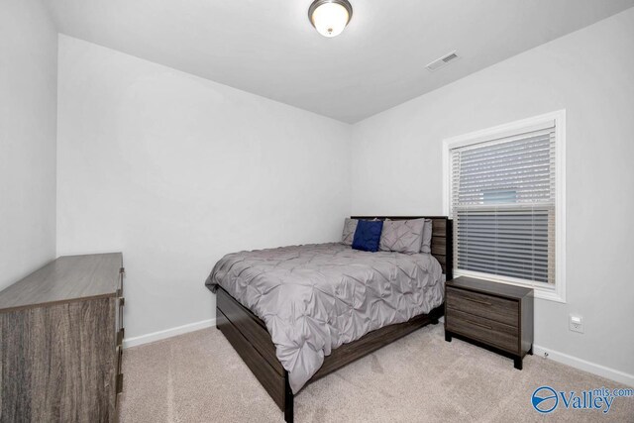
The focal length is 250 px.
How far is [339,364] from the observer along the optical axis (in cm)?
176

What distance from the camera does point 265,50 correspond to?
2.26 metres

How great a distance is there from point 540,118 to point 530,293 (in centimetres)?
153

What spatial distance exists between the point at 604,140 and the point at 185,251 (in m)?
3.74

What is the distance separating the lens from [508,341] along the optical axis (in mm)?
1999

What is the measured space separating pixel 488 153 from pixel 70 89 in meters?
3.88

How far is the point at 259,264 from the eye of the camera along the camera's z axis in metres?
2.18

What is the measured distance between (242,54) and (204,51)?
331 mm

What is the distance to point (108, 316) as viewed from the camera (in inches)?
43.2

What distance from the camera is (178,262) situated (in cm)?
256

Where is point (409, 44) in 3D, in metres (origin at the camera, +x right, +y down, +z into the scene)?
(0.80, -1.45, 2.17)

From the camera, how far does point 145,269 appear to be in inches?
94.2

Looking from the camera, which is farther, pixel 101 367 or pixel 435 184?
pixel 435 184

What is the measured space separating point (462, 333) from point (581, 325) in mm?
855

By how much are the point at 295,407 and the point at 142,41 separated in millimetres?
3079

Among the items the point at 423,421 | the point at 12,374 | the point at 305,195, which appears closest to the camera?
the point at 12,374

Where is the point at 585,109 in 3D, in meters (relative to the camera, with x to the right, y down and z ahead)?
(2.12, -0.81, 1.97)

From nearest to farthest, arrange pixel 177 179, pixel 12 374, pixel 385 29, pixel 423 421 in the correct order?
pixel 12 374 → pixel 423 421 → pixel 385 29 → pixel 177 179

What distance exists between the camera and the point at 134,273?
92.4 inches

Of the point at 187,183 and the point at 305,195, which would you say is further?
the point at 305,195

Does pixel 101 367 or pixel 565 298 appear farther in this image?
pixel 565 298

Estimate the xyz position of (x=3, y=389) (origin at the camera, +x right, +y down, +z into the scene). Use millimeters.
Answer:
(-1189, 676, 948)

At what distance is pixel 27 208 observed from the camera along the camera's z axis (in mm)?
1499
